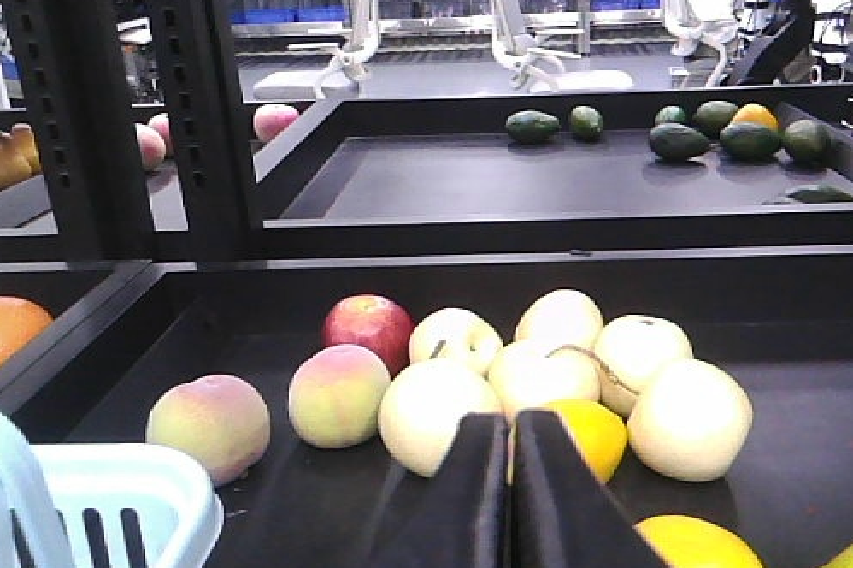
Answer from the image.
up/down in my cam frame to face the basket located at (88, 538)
down
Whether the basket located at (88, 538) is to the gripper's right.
no
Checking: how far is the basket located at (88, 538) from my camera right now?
37.0 cm
